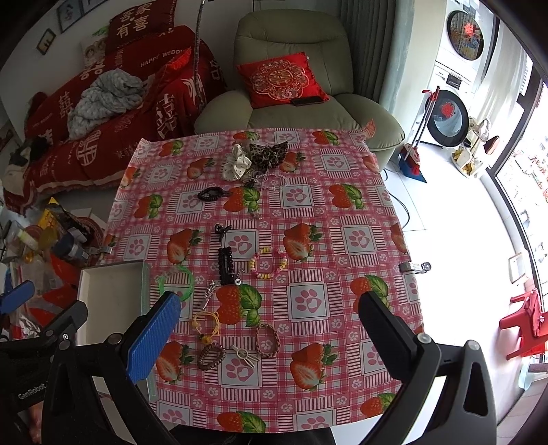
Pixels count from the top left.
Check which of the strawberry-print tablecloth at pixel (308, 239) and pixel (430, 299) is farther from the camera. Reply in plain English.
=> I'd go with pixel (430, 299).
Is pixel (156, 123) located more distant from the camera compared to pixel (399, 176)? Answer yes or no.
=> No
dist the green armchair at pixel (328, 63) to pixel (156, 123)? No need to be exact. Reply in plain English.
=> approx 1081 mm
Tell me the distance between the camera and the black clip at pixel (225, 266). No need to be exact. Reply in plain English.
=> Close to 401 mm.
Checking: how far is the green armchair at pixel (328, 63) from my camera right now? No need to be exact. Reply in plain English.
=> 947 mm, roughly.
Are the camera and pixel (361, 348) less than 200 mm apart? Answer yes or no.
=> No
